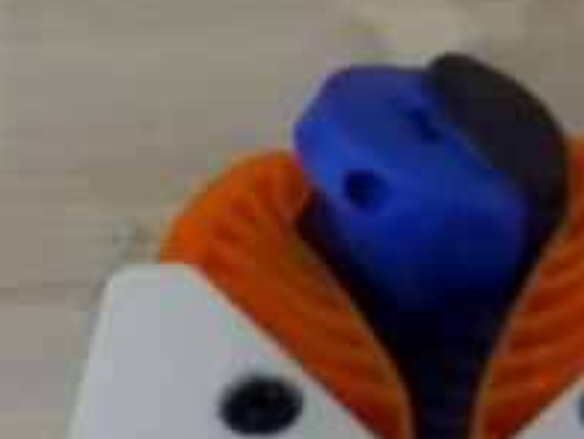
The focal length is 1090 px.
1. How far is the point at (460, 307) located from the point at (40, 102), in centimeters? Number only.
24.9
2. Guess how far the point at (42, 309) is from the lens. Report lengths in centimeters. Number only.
39.3
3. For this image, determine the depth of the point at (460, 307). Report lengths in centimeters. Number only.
16.3
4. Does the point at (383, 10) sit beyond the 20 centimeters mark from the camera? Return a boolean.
True
